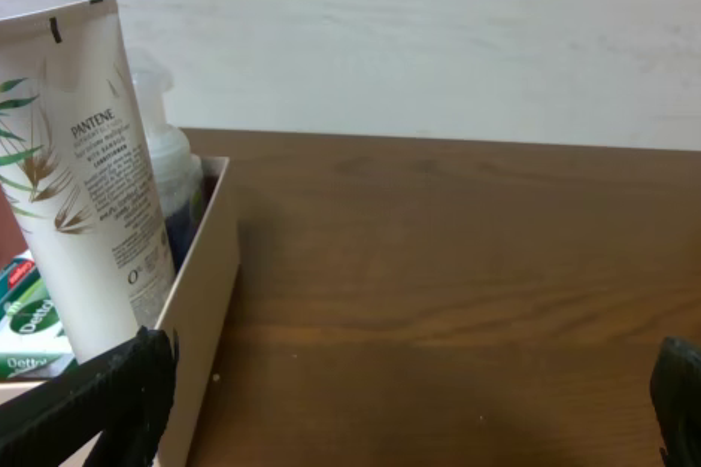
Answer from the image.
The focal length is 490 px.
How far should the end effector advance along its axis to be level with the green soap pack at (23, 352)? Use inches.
About 5.0 in
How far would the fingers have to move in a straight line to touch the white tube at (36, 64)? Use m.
About 0.160 m
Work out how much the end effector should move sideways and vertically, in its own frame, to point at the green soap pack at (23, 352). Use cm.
Left: 21.1 cm; down: 11.4 cm
